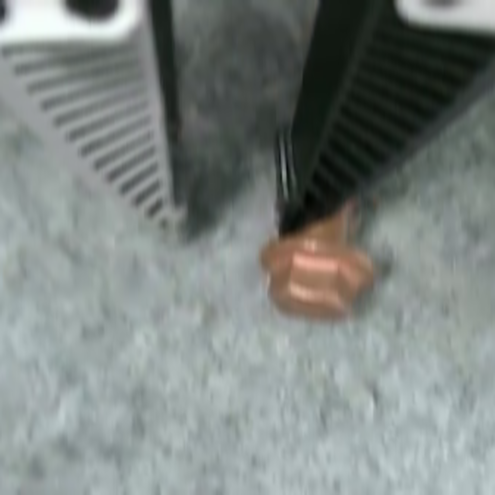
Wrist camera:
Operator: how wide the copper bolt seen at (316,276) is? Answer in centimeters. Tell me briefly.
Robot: For the copper bolt seen at (316,276), the width is 1.8 cm.
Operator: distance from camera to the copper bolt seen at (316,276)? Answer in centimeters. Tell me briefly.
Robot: From the lens, the copper bolt seen at (316,276) is about 10.6 cm away.
